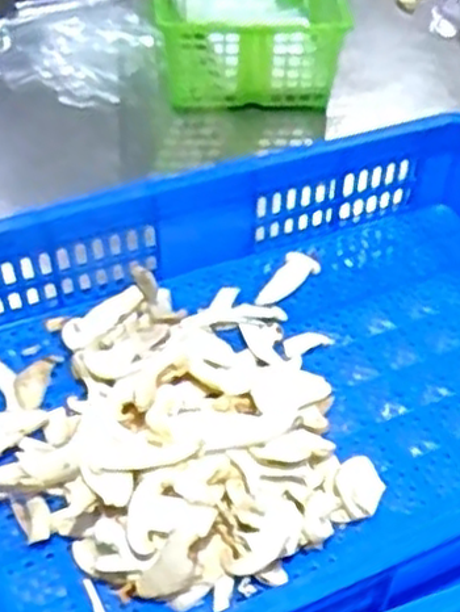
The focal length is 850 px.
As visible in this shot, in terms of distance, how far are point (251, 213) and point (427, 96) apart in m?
0.413

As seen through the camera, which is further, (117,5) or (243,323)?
(117,5)

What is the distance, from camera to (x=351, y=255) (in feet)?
2.839

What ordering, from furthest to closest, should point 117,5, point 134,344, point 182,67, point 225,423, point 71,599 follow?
point 117,5
point 182,67
point 134,344
point 225,423
point 71,599

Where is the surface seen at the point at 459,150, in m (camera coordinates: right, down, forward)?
(0.230, -0.151, 0.885)

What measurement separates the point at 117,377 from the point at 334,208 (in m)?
0.303

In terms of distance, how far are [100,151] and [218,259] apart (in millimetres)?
237

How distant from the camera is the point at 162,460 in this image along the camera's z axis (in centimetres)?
60.6

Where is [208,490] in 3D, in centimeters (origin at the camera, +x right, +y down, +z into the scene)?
(-1.6, 13.2, 60.1)

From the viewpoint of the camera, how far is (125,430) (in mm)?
641

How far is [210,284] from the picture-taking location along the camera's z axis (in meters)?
0.818

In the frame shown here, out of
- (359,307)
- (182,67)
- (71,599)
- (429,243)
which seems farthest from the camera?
(182,67)

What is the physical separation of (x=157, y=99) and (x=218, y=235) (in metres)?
0.337

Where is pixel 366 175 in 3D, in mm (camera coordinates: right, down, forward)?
(133, -123, 863)

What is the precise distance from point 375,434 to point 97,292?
28.6 centimetres

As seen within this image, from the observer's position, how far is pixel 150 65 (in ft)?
3.645

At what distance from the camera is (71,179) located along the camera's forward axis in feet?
3.197

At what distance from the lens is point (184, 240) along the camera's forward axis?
809 mm

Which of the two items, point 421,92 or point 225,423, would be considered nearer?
point 225,423

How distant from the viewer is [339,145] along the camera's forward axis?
82.6 cm

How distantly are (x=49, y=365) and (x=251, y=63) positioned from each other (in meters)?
0.475

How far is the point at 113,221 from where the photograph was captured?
75.2 cm
